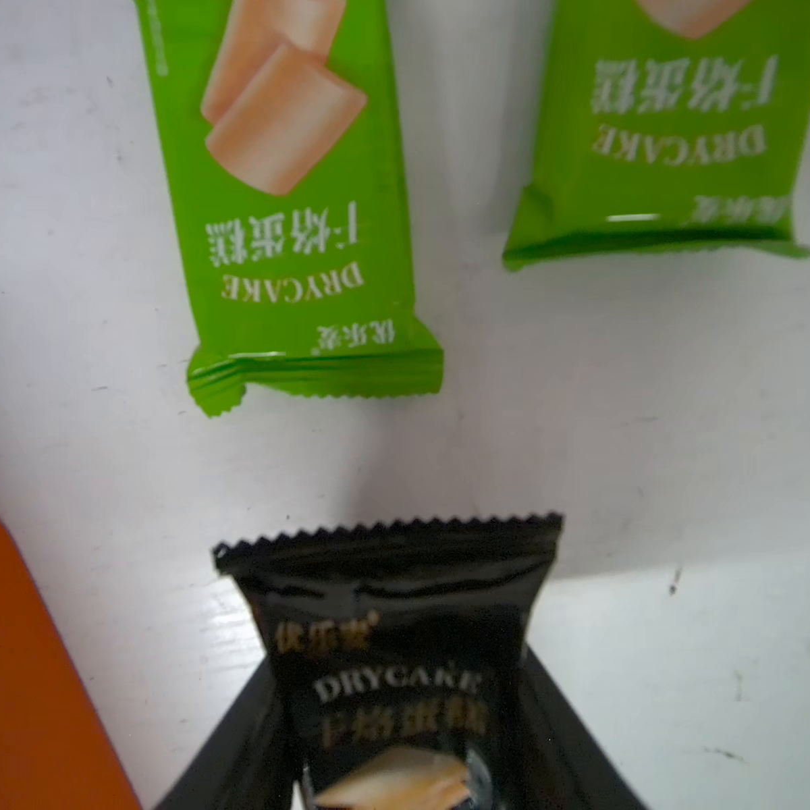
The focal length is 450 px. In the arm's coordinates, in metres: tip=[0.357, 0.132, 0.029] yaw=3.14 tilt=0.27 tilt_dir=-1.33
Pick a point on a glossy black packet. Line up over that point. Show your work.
Glossy black packet: at (397, 652)
Going straight down, the gripper lands at: (396, 660)
Offset right in the image ~ 0.002 m
Offset up in the image ~ 0.020 m
Image right, in the arm's axes = (cos(yaw), sin(yaw)) = (cos(3.14), sin(3.14)) = (-1.000, 0.002)
Image up, in the arm's axes = (-sin(yaw), cos(yaw)) = (-0.002, -1.000)
Move = offset right * image right + offset up * image up = 0.002 * (-1.000, 0.002) + 0.020 * (-0.002, -1.000) = (-0.002, -0.020) m
Target = tip + move = (0.357, 0.132) + (-0.002, -0.020) = (0.355, 0.112) m
Length of the move = sqrt((-0.002)**2 + (-0.020)**2) = 0.02010 m
Already lined up (within 0.02 m)? 0.02010 >= 0.02, so no
